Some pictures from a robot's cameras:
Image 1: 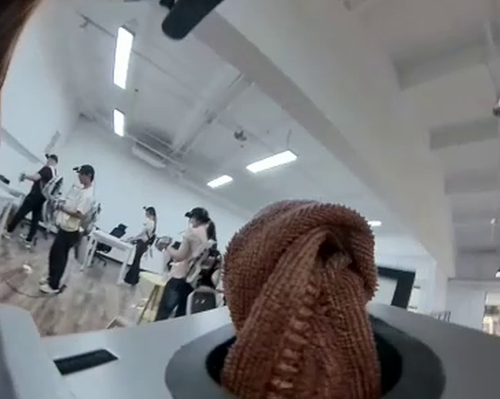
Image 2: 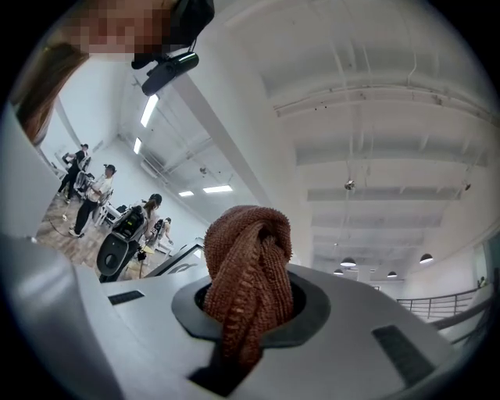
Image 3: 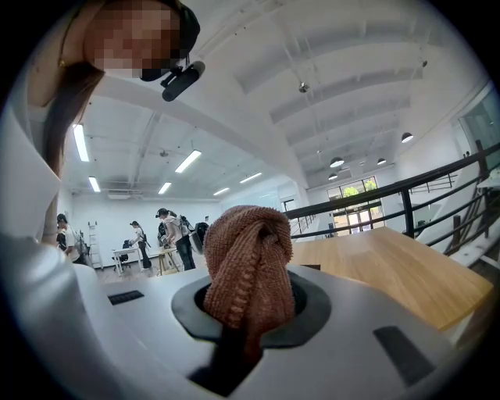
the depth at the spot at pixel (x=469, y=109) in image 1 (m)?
It's 1.71 m away.
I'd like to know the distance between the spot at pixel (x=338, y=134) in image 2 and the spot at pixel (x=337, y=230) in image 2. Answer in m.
roughly 3.73 m
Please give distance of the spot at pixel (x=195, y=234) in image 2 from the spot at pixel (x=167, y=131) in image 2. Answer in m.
Looks like 5.99 m.
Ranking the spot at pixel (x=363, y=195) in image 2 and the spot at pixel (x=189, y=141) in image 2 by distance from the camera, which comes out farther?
The spot at pixel (x=189, y=141) in image 2, by depth.
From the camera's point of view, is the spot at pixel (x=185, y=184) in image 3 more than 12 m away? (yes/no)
No.
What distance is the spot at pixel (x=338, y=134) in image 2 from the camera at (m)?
About 1.80 m from the camera.
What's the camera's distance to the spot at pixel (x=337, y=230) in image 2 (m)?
I'd say 4.07 m.
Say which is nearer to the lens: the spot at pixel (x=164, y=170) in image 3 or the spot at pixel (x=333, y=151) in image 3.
The nearer one is the spot at pixel (x=164, y=170) in image 3.
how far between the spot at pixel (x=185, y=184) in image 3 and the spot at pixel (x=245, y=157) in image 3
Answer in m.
Roughly 3.83 m.
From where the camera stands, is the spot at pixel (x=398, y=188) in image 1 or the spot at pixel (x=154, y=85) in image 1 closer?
the spot at pixel (x=398, y=188) in image 1
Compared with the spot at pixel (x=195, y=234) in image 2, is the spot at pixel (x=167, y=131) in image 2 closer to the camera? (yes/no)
Yes.
